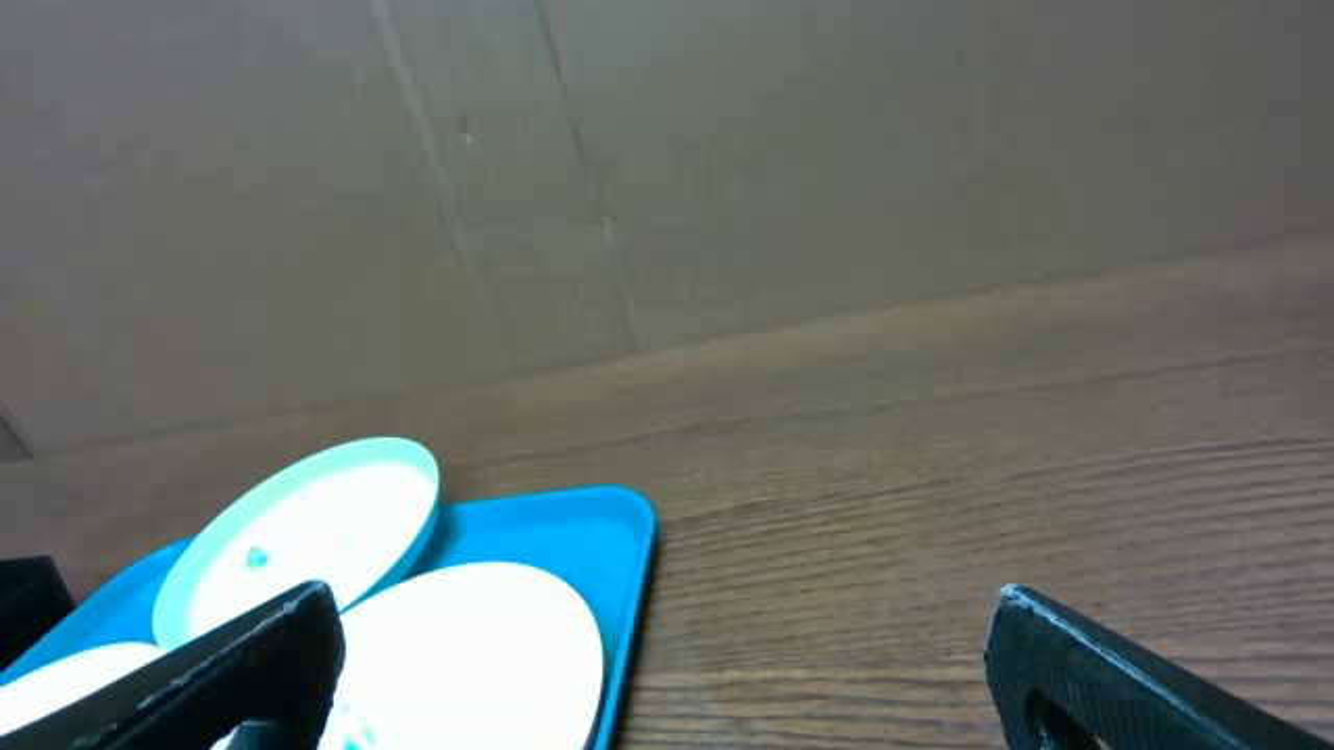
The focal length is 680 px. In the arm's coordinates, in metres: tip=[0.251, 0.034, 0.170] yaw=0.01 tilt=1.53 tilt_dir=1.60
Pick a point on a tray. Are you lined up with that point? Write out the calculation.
Tray: pixel (605, 544)
Spot straight below the gripper: below the picture
Error right in the picture ≈ -0.085 m
Error up in the picture ≈ 0.244 m
Picture right, in the arm's axes = (cos(yaw), sin(yaw)) = (cos(0.01), sin(0.01)) = (1.000, 0.010)
Picture up, in the arm's axes = (-sin(yaw), cos(yaw)) = (-0.010, 1.000)
Move = error right × picture right + error up × picture up = -0.085 × (1.000, 0.010) + 0.244 × (-0.010, 1.000) = (-0.087, 0.243) m
Target = tip + move = (0.251, 0.034) + (-0.087, 0.243) = (0.164, 0.277) m
Length of the move = √((-0.087)² + 0.243²) = 0.258 m
Lined up (within 0.02 m)? 0.258 ≥ 0.02, so no
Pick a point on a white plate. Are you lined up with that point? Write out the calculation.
White plate: pixel (470, 646)
Spot straight below the gripper: below the picture
Error right in the picture ≈ -0.149 m
Error up in the picture ≈ 0.176 m
Picture right, in the arm's axes = (cos(yaw), sin(yaw)) = (cos(0.01), sin(0.01)) = (1.000, 0.010)
Picture up, in the arm's axes = (-sin(yaw), cos(yaw)) = (-0.010, 1.000)
Move = error right × picture right + error up × picture up = -0.149 × (1.000, 0.010) + 0.176 × (-0.010, 1.000) = (-0.151, 0.175) m
Target = tip + move = (0.251, 0.034) + (-0.151, 0.175) = (0.100, 0.209) m
Length of the move = √((-0.151)² + 0.175²) = 0.231 m
Lined up (within 0.02 m)? 0.231 ≥ 0.02, so no
